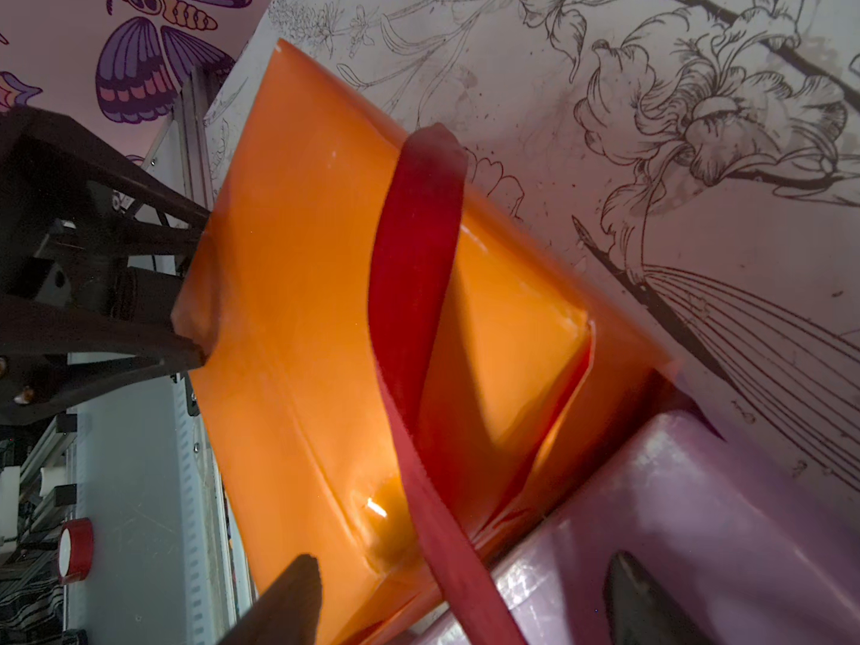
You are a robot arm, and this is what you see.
Q1. Picture the camera frozen in place: which way must the orange box located at (299,370) move to reach the horizontal centre of the image?
A1. right

Q2. Is the red ribbon located at (411,276) farther left than the robot hand?
A2. yep

